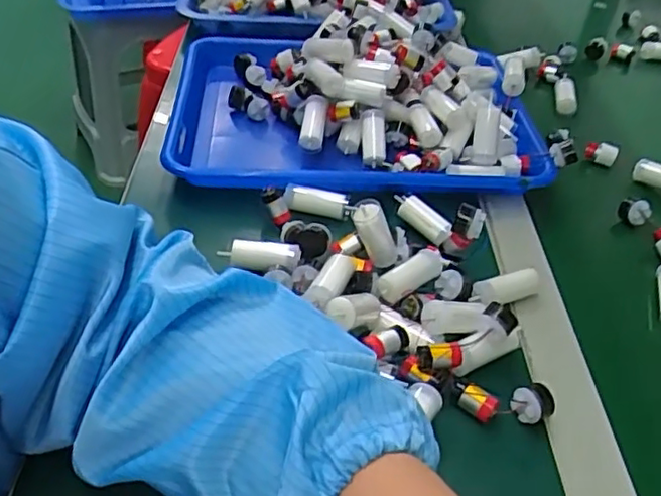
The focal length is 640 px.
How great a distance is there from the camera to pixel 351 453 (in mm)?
235

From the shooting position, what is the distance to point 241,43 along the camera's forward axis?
698 mm

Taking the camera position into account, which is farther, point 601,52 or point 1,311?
point 601,52

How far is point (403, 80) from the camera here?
1.890ft

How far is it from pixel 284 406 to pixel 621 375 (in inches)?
41.27

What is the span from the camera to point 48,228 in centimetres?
26.4

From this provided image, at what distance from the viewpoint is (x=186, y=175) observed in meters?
0.515

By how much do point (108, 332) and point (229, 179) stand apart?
0.816 ft

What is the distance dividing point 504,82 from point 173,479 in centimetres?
50.4

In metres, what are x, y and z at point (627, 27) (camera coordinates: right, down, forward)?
(0.430, -0.319, 0.914)

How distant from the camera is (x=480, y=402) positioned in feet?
1.233

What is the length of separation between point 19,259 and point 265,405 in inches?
4.47

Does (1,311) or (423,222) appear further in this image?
(423,222)

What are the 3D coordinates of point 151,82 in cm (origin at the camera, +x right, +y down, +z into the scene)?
(-40.1, -37.2, 143.6)

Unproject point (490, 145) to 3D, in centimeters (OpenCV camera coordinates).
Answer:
(14.5, -9.3, 57.6)

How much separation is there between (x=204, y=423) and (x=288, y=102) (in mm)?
386

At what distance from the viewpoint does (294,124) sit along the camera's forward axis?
0.595 m

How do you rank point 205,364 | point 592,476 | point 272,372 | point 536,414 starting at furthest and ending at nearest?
point 592,476 > point 536,414 > point 205,364 > point 272,372

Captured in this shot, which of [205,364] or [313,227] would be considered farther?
[313,227]

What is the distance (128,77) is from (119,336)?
72.91 inches

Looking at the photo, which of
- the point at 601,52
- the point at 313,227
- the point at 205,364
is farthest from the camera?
the point at 601,52

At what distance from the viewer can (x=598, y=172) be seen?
2.064 feet

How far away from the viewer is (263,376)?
0.251 m
